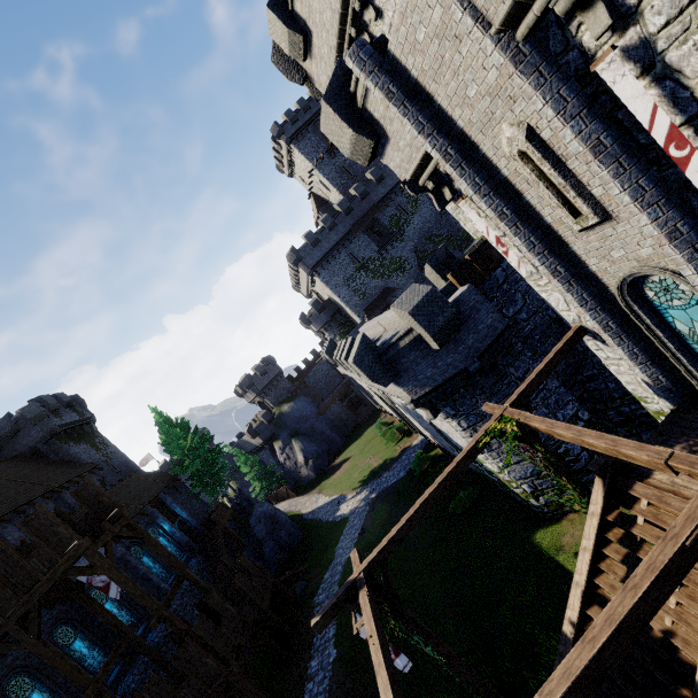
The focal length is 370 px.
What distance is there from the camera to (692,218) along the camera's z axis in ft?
20.0

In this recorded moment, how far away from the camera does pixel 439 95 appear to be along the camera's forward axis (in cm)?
827

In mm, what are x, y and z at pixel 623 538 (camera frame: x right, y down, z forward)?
(6515, 4511, 8580)

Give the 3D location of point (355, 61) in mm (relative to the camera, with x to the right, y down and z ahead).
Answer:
(149, -6697, 8662)

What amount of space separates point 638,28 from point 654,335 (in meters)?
6.55

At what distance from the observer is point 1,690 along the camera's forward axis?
15.0 meters

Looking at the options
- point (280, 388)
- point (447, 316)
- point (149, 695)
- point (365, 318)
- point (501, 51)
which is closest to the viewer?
point (501, 51)

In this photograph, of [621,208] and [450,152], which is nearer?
[621,208]

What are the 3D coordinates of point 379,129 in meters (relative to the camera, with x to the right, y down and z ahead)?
(0.83, -5.94, 10.02)

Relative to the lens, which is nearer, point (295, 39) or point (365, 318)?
point (295, 39)

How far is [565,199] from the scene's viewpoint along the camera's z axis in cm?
775

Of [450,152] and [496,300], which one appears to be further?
[496,300]

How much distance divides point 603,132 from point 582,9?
1688mm

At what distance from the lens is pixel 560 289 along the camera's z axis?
9330mm

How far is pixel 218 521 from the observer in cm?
3150

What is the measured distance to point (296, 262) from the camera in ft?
154

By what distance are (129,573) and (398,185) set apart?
48950 millimetres

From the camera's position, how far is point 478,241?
1722 centimetres

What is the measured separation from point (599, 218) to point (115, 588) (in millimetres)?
23544

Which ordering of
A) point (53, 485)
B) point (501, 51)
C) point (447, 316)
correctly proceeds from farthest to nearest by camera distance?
point (53, 485), point (447, 316), point (501, 51)

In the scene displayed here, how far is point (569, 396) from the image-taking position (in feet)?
48.1

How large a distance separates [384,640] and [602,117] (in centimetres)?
1057

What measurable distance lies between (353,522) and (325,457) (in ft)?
68.0
